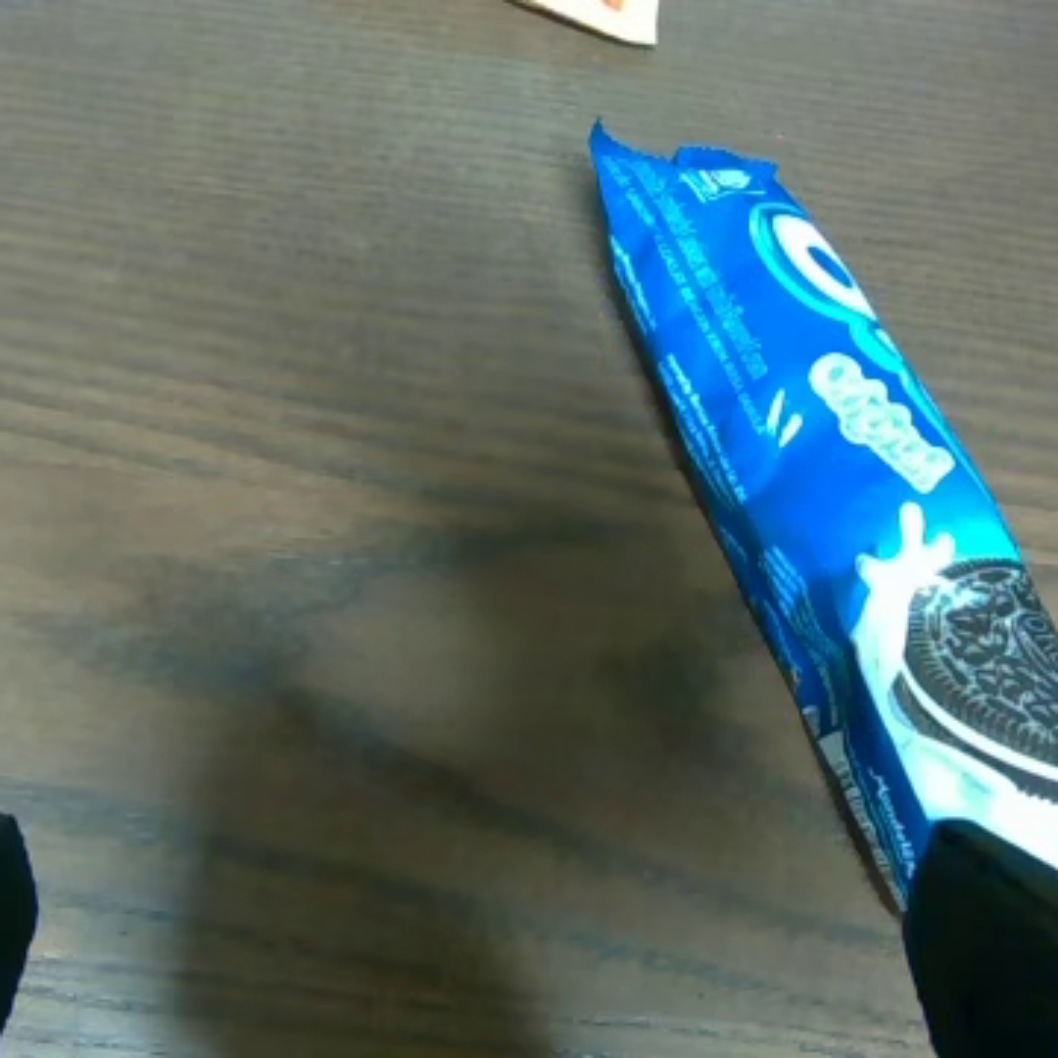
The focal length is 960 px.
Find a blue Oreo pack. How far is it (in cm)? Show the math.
Location: (856, 524)
Opposite edges: (743, 591), (978, 476)
Size in pixels = √((978 - 743)² + (591 - 476)²) = 262 px
Physical size ≈ 4.9 cm
Distance = focal length × physical size / size in pixels = 960 × 4.9 / 262 = 18.0 cm
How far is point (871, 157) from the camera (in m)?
0.249
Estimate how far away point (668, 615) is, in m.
0.202
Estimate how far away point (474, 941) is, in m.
0.178
